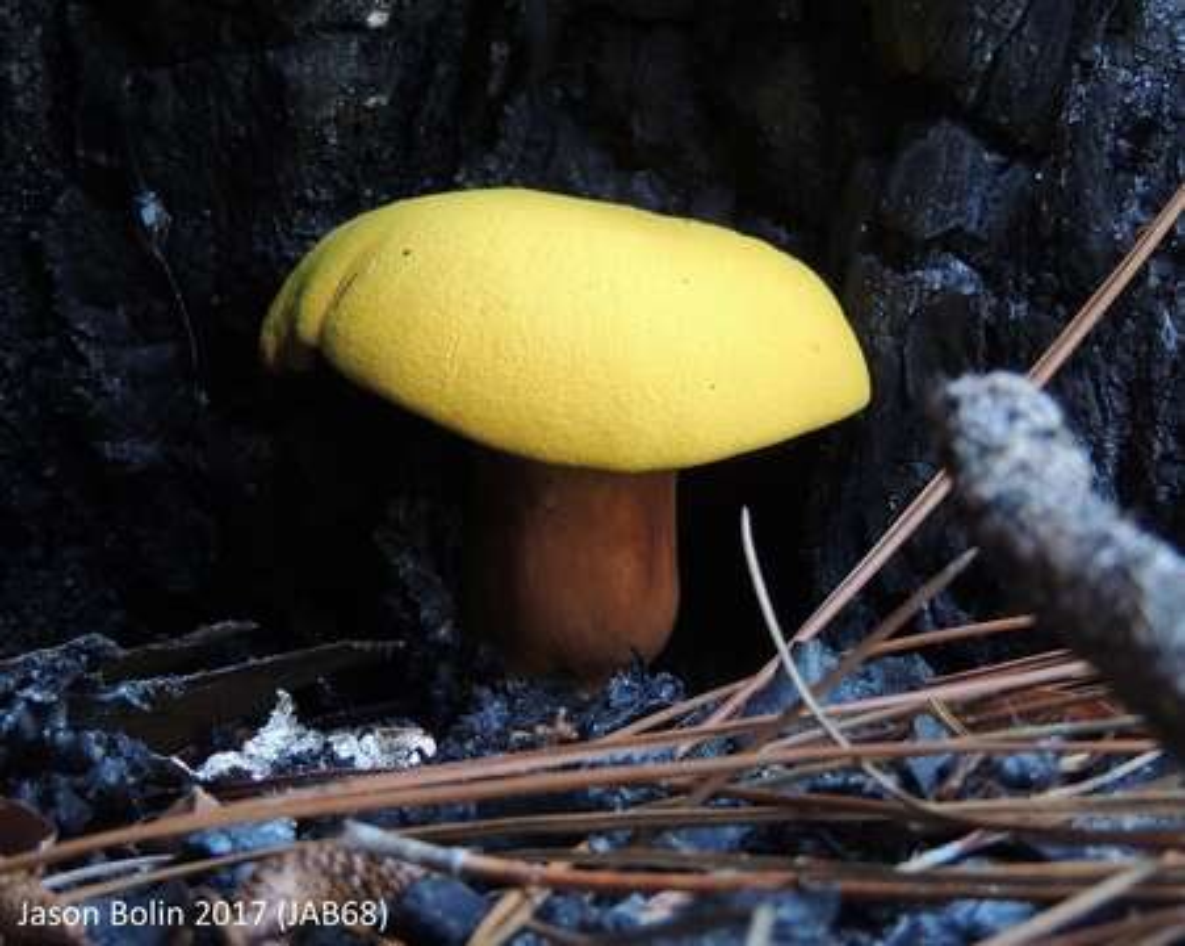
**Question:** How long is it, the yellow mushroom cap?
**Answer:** Approximately 56 mm

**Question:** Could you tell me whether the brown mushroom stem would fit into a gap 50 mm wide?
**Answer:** Yes

